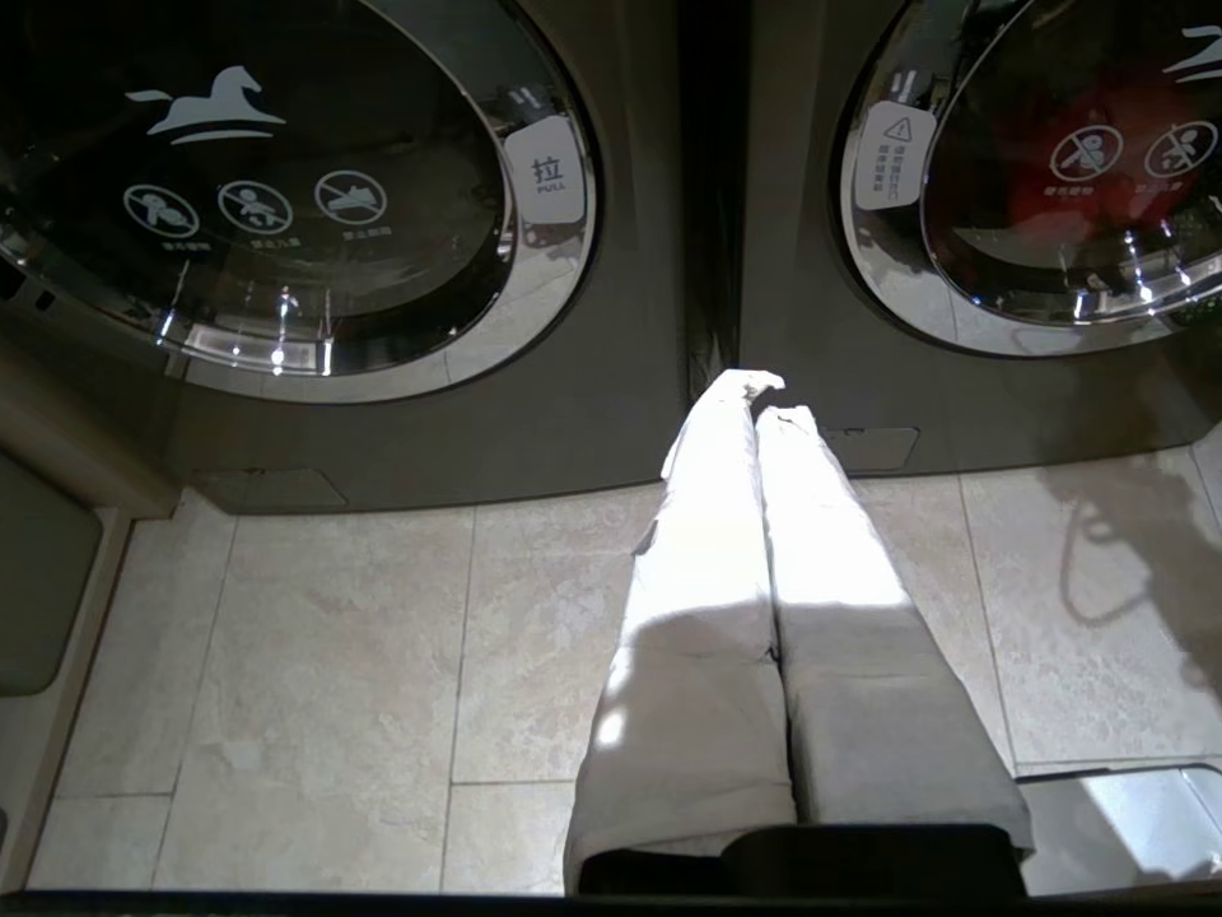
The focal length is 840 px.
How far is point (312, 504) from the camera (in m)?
1.138
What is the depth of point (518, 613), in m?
1.110
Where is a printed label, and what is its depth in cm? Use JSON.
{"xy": [899, 129], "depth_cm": 63.0}
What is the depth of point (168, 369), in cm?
81.3
